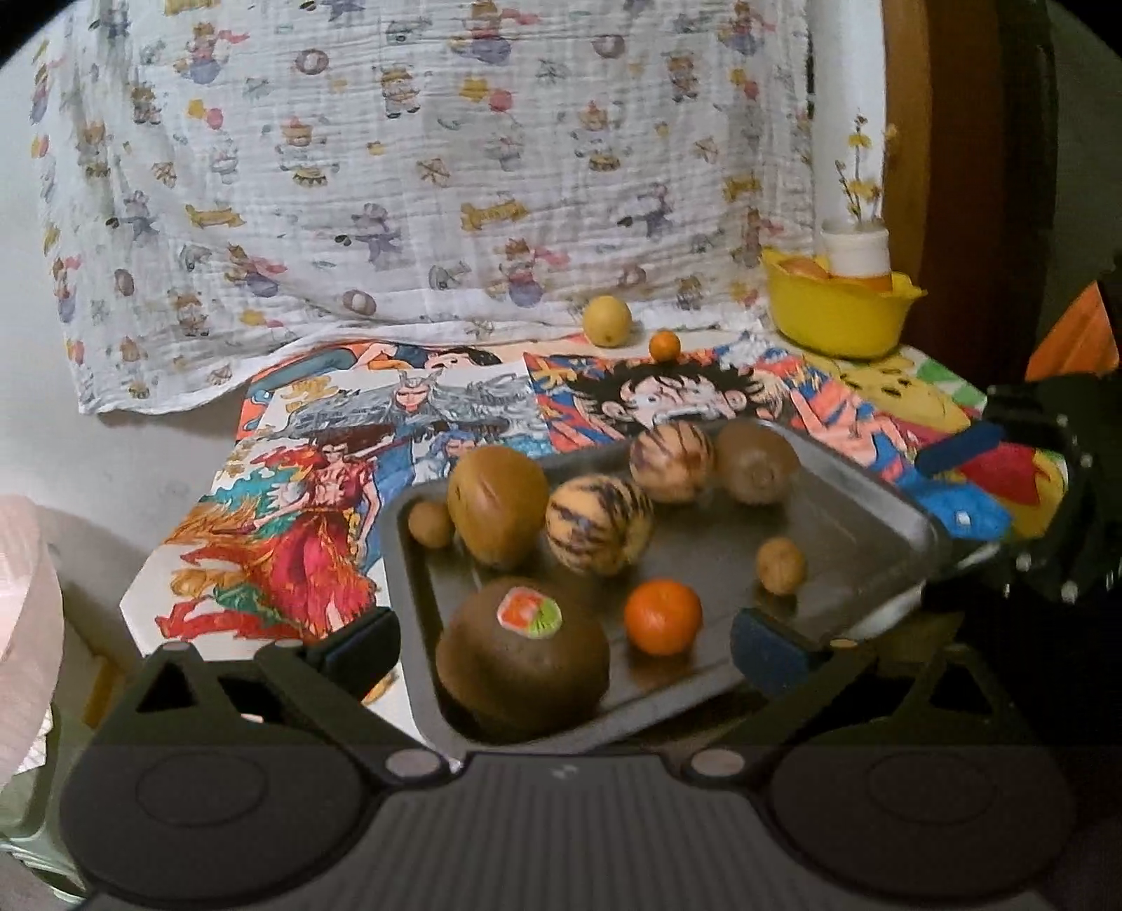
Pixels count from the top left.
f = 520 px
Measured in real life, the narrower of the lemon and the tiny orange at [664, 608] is the tiny orange.
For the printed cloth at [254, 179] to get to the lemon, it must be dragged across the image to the right.
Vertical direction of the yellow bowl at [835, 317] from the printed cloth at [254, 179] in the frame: down
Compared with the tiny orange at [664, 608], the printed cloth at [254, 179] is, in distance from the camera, farther.
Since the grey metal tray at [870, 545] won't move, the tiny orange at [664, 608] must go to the right in the image to meet it.
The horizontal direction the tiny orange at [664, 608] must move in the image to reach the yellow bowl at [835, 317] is right.
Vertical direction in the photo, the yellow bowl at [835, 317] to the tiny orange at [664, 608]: down.
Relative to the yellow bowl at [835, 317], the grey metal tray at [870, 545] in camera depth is closer.
